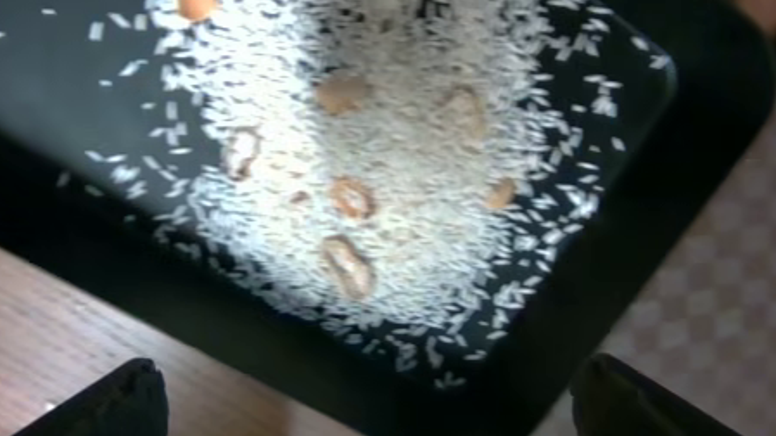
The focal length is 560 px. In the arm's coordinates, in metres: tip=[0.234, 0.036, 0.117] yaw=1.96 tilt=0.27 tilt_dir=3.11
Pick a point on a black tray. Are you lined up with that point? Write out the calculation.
Black tray: pixel (458, 429)
Spot straight below the gripper: (327, 209)
Gap right in the picture ≈ 0.051 m
Gap up in the picture ≈ -0.088 m
Picture right, in the arm's axes = (cos(yaw), sin(yaw)) = (cos(1.96), sin(1.96)) = (-0.379, 0.925)
Picture up, in the arm's axes = (-sin(yaw), cos(yaw)) = (-0.925, -0.379)
Move = gap right × picture right + gap up × picture up = 0.051 × (-0.379, 0.925) + (-0.088) × (-0.925, -0.379) = (0.062, 0.081) m
Target = tip + move = (0.234, 0.036) + (0.062, 0.081) = (0.296, 0.117) m
Length of the move = √(0.062² + 0.081²) = 0.102 m
Lined up (within 0.02 m)? 0.102 ≥ 0.02, so no
